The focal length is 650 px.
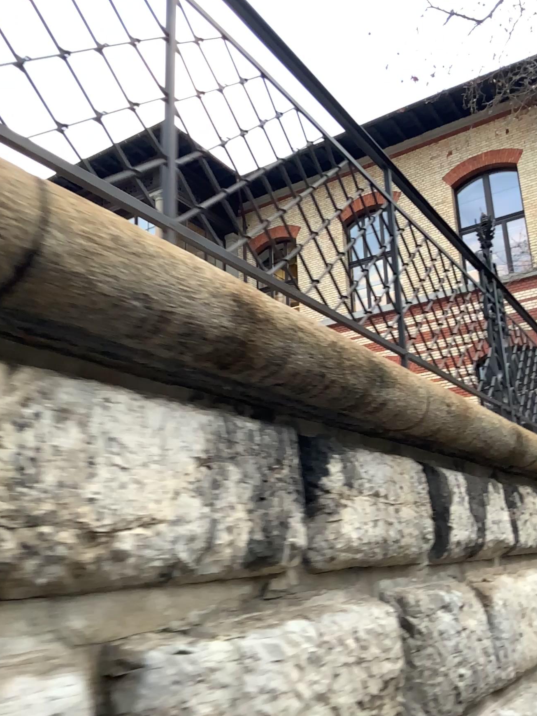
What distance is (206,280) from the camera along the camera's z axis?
3.77ft

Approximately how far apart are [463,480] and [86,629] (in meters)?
1.79

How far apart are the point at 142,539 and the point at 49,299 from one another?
42 centimetres

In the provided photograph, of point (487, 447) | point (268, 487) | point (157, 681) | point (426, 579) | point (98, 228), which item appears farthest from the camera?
point (487, 447)

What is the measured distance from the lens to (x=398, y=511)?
6.34 ft

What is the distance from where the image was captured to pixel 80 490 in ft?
3.24

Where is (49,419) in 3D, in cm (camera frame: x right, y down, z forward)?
(-32, 9, 97)

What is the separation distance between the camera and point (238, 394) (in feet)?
4.89

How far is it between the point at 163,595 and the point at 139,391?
1.21 feet

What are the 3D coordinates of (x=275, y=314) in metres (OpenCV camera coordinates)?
(0.01, -0.09, 1.31)

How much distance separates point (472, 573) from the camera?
248cm

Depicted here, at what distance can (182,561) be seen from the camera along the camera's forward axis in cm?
117

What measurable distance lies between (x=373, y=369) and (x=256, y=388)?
15.2 inches

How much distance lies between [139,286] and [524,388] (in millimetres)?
3415

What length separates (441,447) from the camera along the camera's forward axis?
7.64 ft

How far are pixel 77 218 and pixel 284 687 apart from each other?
0.92 metres

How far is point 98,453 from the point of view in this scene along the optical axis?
1033mm

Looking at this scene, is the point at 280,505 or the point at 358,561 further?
the point at 358,561

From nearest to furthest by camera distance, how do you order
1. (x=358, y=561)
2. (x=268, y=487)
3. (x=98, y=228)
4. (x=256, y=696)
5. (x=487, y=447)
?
(x=98, y=228), (x=256, y=696), (x=268, y=487), (x=358, y=561), (x=487, y=447)

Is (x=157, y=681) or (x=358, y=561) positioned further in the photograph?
(x=358, y=561)

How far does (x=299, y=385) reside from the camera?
1497 mm

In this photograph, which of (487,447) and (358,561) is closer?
(358,561)

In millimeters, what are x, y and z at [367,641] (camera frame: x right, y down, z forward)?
(234, 671, 1559)
